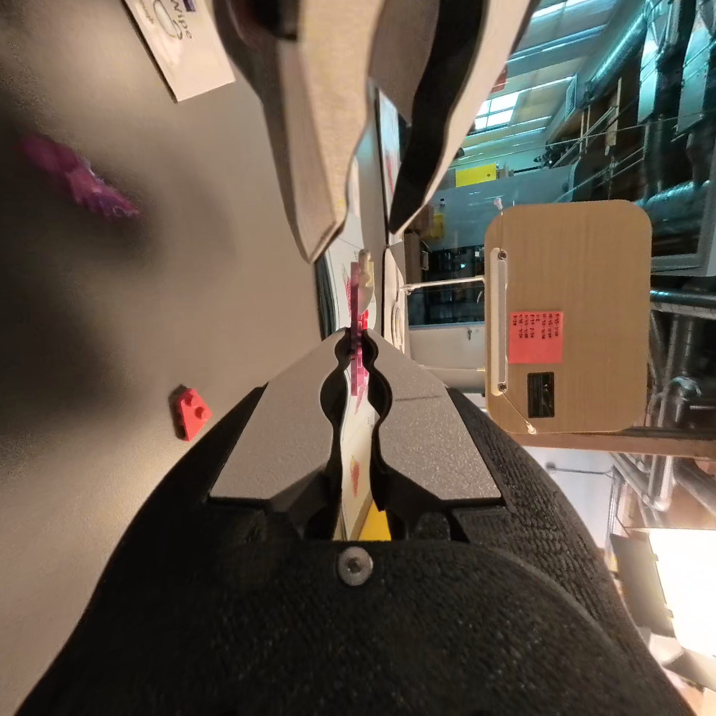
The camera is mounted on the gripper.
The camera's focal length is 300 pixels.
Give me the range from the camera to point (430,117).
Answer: Roughly 0.100m
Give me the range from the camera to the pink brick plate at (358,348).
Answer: Roughly 0.134m
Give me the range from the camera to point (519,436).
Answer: Roughly 2.762m
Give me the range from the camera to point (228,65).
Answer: Roughly 0.149m
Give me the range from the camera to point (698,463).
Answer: Roughly 2.731m
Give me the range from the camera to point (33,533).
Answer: Roughly 0.081m
